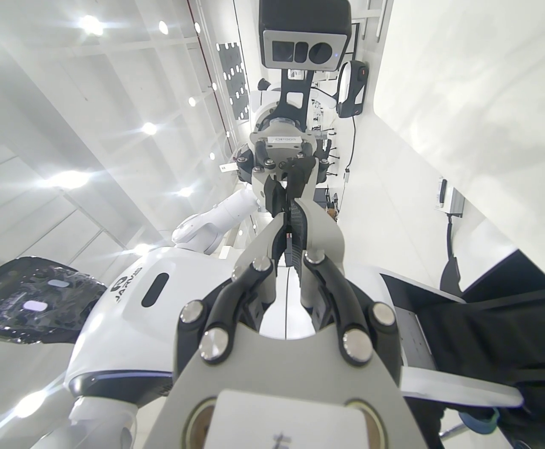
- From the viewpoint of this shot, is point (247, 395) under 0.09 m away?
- Yes.
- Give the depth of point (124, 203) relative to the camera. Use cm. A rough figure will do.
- Roughly 432 cm.
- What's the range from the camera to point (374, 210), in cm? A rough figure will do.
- Roughly 231 cm.
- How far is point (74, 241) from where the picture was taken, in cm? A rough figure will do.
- Roughly 370 cm.
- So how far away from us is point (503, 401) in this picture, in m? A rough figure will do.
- Roughly 0.41 m.
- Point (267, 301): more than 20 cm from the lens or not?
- No.
